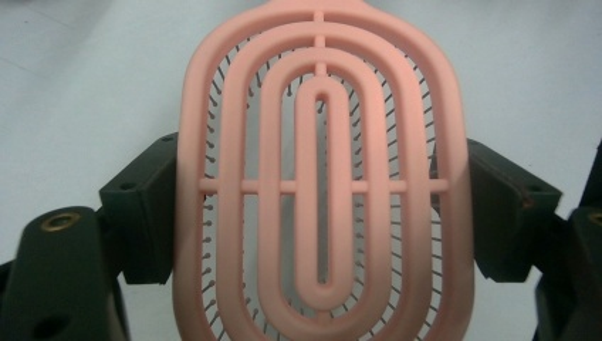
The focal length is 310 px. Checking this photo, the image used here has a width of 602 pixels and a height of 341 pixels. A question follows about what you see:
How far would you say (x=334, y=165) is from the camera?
0.076 m

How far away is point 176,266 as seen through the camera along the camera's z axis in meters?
0.071

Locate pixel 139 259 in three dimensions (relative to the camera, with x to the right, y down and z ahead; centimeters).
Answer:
(-3.5, 1.9, 6.6)

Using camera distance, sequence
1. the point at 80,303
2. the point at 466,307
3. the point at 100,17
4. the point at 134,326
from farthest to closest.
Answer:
the point at 100,17, the point at 134,326, the point at 466,307, the point at 80,303

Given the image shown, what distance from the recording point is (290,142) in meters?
0.156

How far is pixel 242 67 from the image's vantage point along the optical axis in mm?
77

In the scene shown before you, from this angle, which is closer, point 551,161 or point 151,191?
point 151,191

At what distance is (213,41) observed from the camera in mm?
80

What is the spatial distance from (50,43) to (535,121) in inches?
10.12

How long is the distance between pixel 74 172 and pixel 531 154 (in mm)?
231

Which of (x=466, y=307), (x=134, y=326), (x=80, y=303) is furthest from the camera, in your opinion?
(x=134, y=326)

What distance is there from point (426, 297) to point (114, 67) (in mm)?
175

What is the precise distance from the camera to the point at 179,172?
0.073 m

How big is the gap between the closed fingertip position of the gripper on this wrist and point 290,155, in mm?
48

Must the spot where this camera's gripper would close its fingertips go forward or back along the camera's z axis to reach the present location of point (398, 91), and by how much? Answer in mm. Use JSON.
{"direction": "back", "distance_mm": 30}

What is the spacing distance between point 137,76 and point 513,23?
20.3 centimetres

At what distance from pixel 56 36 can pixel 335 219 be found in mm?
182

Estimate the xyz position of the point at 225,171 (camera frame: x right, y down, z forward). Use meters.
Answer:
(-0.018, 0.000, 0.073)

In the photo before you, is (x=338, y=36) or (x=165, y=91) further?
(x=165, y=91)

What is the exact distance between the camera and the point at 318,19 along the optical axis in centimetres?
8.5

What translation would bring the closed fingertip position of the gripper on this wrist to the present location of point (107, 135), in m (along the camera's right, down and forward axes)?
(-0.102, -0.013, 0.046)

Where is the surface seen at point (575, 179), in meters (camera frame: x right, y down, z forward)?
(0.140, 0.005, 0.156)

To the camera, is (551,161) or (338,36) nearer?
(338,36)

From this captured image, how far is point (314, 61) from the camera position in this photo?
80mm

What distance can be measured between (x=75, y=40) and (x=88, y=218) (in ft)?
0.478

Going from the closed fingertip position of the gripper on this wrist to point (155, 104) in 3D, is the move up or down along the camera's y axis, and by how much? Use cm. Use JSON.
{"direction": "up", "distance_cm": 2.9}

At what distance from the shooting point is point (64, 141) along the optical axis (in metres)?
0.153
